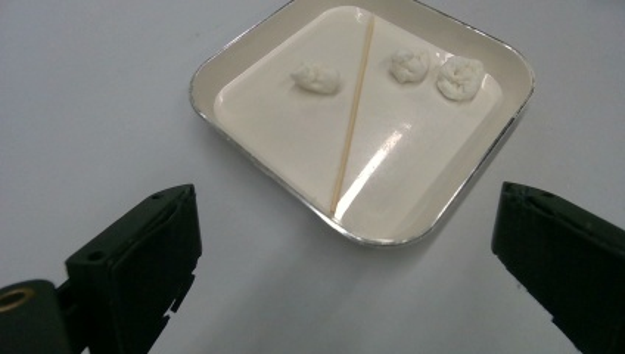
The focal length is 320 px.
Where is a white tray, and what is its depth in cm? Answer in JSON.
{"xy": [426, 136], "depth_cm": 17.4}
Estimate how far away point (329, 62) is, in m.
0.20
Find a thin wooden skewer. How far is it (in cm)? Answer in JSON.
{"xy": [372, 19], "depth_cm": 21.9}
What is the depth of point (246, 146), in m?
0.17
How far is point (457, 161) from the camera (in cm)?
16.6
